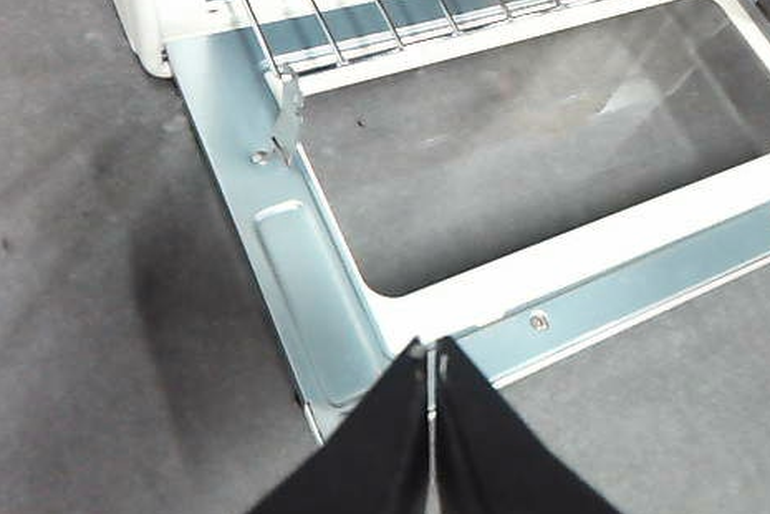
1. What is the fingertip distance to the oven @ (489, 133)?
Around 9.2 inches.
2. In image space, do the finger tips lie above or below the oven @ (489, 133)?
Below.
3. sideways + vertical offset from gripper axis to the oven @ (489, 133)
1.0 inches right, then 1.2 inches down.
